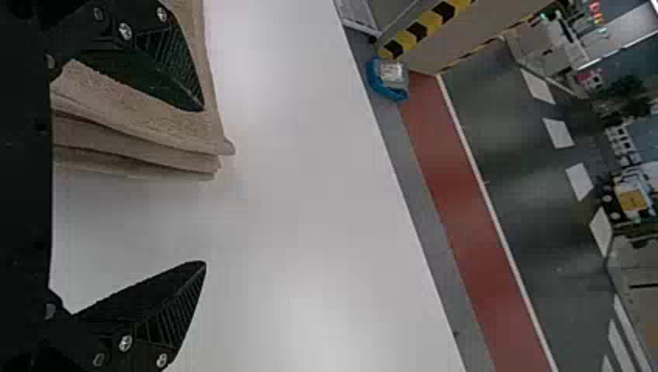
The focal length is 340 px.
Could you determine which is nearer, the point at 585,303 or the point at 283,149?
the point at 283,149

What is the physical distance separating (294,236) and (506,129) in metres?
4.310

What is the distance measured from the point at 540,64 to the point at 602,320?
528.0 centimetres

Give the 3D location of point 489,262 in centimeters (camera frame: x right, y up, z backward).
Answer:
(115.3, -58.0, -248.6)

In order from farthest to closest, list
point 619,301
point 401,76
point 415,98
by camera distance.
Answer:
point 619,301 > point 415,98 > point 401,76

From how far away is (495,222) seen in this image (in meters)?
2.819

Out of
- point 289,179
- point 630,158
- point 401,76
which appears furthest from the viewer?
point 630,158

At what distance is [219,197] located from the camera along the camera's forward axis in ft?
0.914

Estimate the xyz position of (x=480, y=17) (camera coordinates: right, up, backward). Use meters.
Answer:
(0.939, 1.073, -2.147)

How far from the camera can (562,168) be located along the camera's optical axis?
556.0 centimetres

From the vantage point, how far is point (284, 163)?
33.8 cm

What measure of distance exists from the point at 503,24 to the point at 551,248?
2591 mm

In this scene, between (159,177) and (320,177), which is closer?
(159,177)

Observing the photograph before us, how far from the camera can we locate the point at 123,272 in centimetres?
21.4

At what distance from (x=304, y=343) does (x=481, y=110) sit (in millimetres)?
3769

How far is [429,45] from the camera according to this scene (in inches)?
90.88

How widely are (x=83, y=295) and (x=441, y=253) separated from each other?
2.051m

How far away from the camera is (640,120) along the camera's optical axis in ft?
37.674

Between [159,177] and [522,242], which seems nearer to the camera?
[159,177]

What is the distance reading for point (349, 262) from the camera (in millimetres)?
352

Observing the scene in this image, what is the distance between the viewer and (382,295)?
368mm

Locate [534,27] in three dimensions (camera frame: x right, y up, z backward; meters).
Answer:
(3.695, 2.908, -6.151)

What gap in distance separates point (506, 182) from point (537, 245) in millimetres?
728
